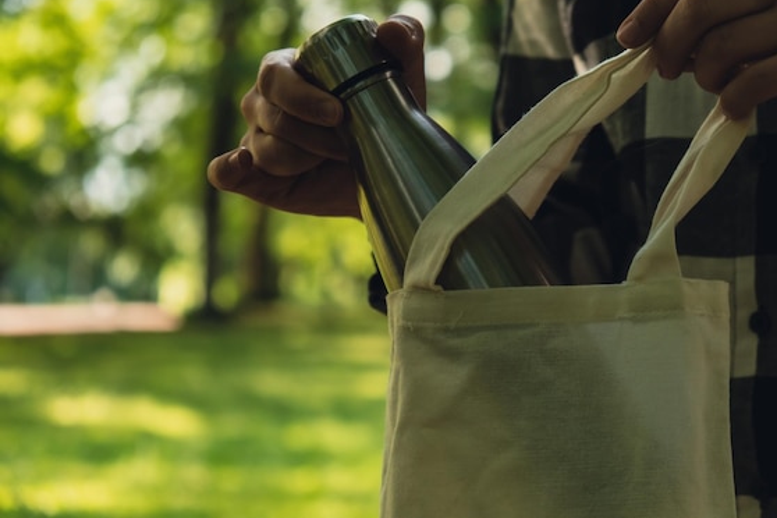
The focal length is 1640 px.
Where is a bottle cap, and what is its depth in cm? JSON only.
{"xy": [341, 52], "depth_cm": 84.8}
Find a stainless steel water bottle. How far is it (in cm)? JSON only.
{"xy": [412, 166], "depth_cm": 82.6}
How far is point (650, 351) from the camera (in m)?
0.717
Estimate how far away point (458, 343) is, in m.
0.725
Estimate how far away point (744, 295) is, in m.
0.958
